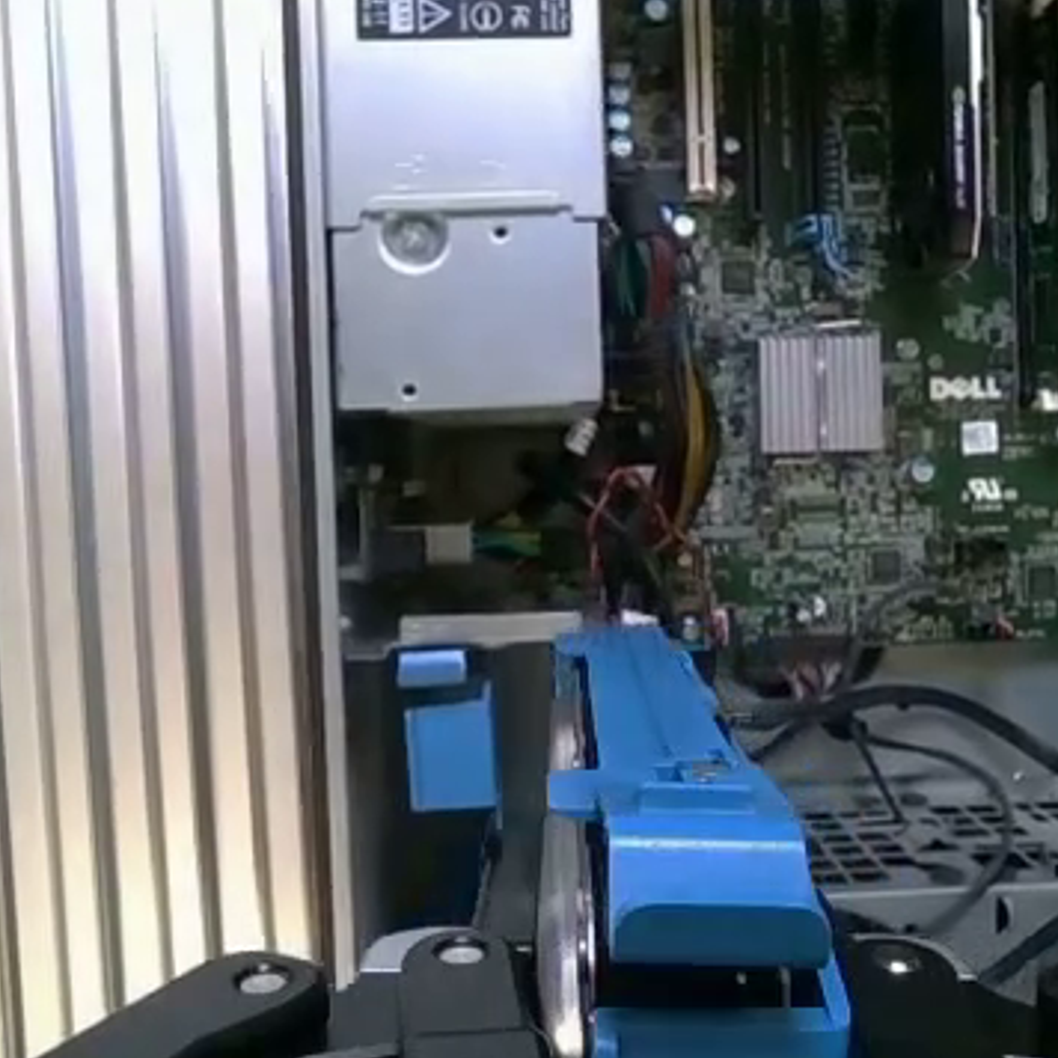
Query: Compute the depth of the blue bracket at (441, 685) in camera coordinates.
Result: The camera sees the blue bracket at (441, 685) at a depth of 11.6 in.
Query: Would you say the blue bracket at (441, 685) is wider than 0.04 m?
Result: Nope
